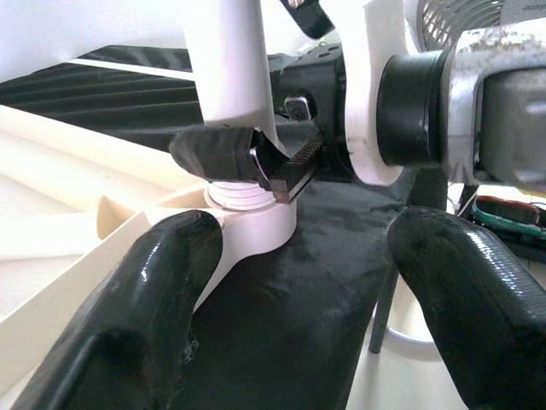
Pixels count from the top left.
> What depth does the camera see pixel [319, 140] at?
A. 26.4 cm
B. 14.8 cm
B
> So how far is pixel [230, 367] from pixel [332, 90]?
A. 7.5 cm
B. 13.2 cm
B
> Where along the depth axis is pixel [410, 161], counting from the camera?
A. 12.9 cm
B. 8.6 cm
A
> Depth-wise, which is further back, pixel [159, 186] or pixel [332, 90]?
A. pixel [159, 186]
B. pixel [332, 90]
A
